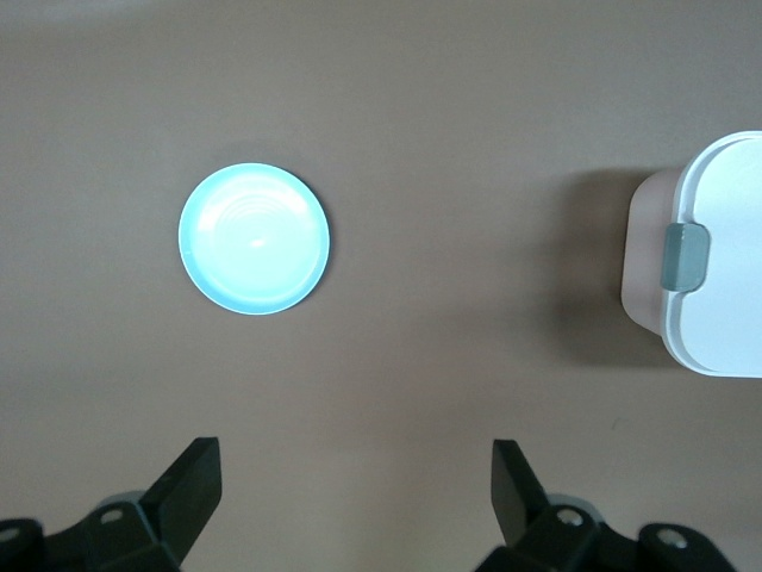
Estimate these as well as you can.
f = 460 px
Question: The blue plate: how wide? In meters, please. No need to be exact.
Answer: 0.18

Question: Please report the distance between the lens and the blue plate. In meters, please. No need to be exact.
Answer: 0.57

